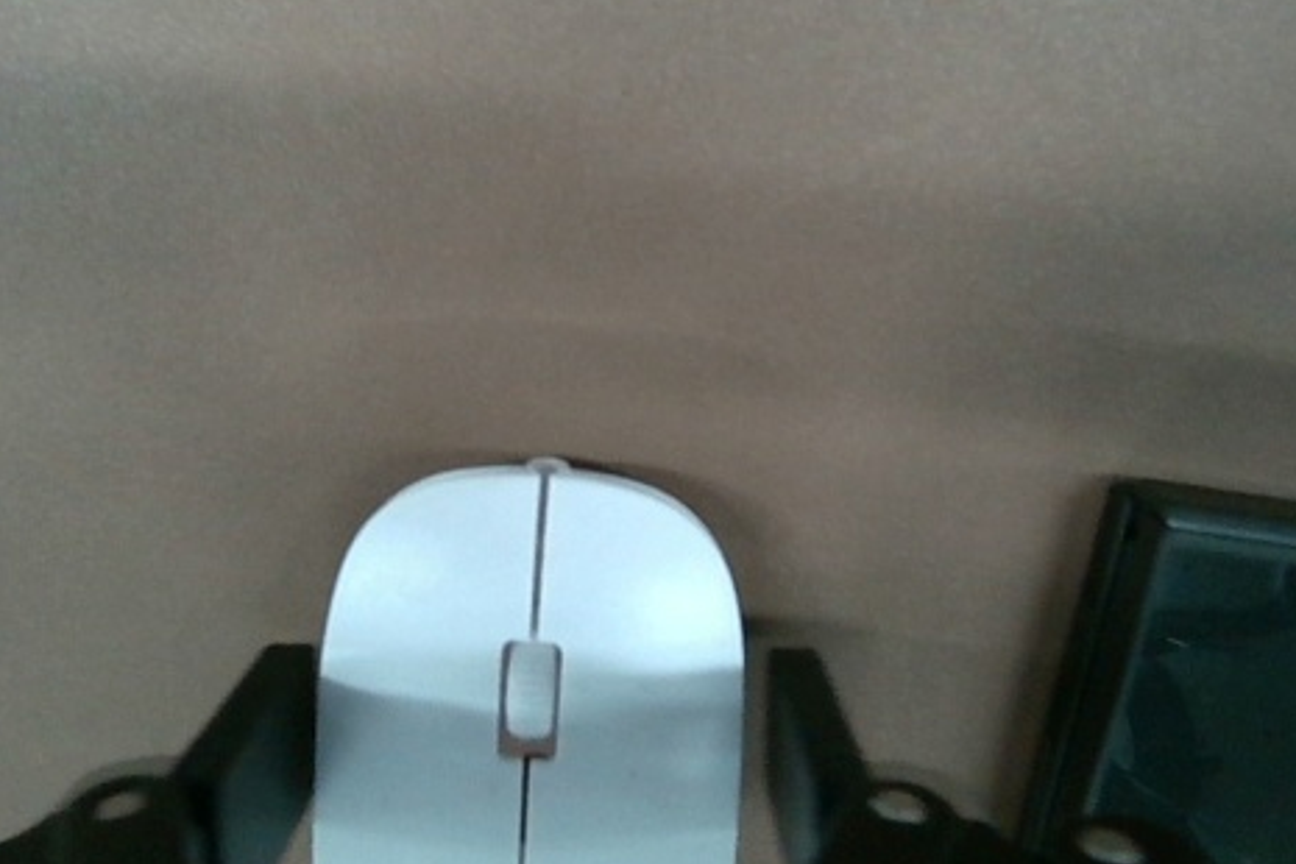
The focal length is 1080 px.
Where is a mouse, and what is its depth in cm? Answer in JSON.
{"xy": [528, 742], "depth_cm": 13.4}
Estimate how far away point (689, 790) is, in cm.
13.3
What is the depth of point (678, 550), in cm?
13.3
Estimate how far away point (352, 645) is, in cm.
13.5
